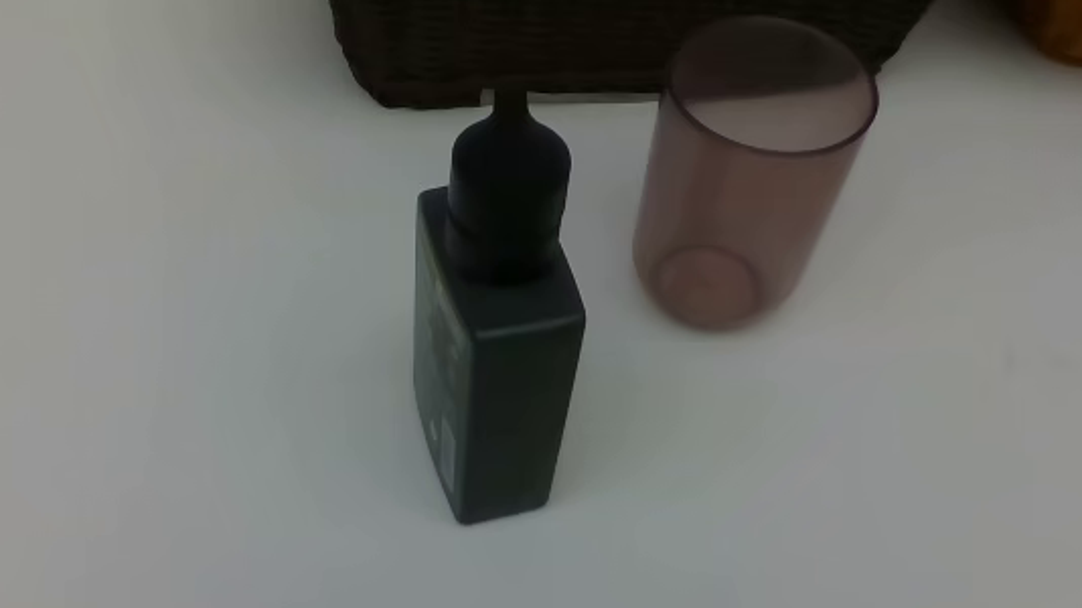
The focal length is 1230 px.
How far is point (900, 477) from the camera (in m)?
0.43
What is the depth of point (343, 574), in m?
0.40
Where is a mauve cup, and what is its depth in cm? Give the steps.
Pixel: (766, 112)
Endpoints: (669, 314), (802, 25)
Apparent size = √((802 − 669)² + (314 − 25)²) = 318 px
Real size ≈ 11.1 cm
Depth = focal length × real size ÷ apparent size = 1230 × 11.1 ÷ 318 = 42.9 cm
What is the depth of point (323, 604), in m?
0.39
